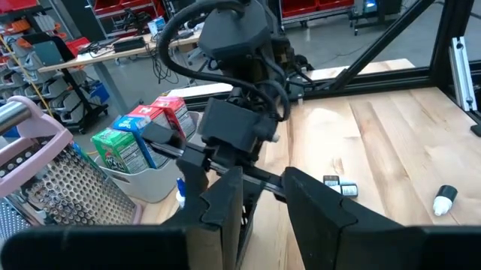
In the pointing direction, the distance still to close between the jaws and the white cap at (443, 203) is 17.1 cm.
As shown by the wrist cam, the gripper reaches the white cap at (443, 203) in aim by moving down.
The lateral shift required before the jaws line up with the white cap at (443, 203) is 25.3 cm to the right.
